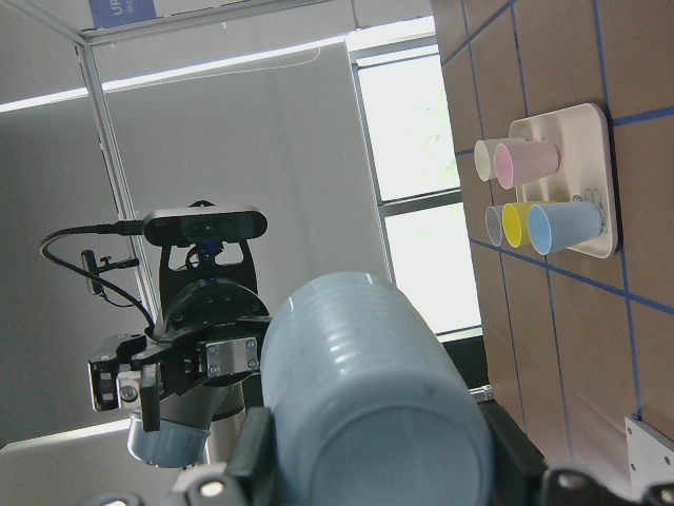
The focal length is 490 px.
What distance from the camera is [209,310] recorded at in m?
0.333

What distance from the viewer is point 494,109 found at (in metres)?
1.033

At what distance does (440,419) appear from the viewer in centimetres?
12.0

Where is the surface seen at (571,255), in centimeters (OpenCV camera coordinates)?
(38.8, 1.0, 82.8)

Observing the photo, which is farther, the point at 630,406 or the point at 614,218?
the point at 630,406

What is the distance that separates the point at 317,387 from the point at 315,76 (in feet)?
7.406

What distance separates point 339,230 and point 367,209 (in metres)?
0.168

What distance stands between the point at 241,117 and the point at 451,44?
1272 mm

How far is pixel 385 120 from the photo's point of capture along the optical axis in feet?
7.658

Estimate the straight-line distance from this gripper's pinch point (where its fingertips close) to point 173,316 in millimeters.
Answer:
205

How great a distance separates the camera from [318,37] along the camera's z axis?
2144mm

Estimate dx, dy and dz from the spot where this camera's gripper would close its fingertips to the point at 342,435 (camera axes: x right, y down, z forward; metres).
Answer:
(-0.011, -0.015, -0.041)

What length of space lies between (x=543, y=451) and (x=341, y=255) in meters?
1.409

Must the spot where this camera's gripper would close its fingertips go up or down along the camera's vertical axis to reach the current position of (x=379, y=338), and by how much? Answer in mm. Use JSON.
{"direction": "up", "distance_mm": 35}

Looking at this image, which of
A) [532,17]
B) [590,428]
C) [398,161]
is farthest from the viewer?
[398,161]

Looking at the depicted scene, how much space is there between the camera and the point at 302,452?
120 mm

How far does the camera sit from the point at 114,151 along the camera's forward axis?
1.219m

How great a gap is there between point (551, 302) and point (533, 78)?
1.377ft

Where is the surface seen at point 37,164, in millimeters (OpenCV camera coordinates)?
(-1409, -391, 2234)

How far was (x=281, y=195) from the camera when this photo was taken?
2.332 meters

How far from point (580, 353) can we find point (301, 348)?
855 mm

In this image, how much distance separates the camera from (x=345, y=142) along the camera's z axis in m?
2.292

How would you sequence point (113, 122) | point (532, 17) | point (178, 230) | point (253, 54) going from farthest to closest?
point (253, 54), point (113, 122), point (532, 17), point (178, 230)

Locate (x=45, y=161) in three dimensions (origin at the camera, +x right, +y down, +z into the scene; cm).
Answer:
(-136.8, -40.5, 223.2)

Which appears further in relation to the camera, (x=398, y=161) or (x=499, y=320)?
(x=398, y=161)

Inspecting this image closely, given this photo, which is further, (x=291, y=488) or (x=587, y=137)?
(x=587, y=137)

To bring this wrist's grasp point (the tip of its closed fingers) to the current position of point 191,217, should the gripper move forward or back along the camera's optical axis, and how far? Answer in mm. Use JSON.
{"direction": "forward", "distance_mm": 182}
